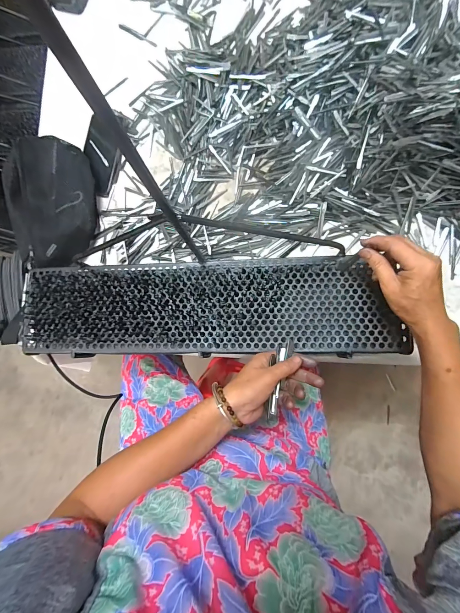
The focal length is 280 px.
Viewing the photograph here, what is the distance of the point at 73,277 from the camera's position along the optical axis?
1.515 ft

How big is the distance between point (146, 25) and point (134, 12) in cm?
5.1

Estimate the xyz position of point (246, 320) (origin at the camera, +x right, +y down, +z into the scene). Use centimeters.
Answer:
(2.5, 2.2, 42.9)

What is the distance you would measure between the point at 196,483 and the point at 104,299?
0.30 metres

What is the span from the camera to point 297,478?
0.37 m

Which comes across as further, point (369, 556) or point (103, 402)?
point (103, 402)

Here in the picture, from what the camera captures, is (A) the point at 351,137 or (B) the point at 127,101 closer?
(A) the point at 351,137

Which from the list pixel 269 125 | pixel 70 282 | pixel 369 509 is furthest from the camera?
pixel 369 509

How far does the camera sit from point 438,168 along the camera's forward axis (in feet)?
1.46

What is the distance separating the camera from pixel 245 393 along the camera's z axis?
13.45 inches

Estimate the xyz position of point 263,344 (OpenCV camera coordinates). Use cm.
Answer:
(5.0, 5.8, 42.1)

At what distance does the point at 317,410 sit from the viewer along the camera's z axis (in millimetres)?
523

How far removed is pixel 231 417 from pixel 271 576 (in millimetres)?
143

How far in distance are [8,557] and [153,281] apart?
0.34 metres

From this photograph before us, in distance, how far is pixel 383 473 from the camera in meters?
1.00

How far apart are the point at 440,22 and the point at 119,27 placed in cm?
62.2

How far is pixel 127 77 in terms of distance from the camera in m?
0.59

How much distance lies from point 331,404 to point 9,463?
1.33m

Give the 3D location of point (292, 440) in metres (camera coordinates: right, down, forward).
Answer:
(0.107, 0.231, 0.480)

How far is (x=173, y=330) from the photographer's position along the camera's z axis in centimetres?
43.8

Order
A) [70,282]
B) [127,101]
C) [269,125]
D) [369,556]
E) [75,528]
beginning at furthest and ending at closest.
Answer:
[127,101] → [269,125] → [70,282] → [75,528] → [369,556]

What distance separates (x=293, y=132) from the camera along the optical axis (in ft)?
1.63

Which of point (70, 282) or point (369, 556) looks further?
point (70, 282)
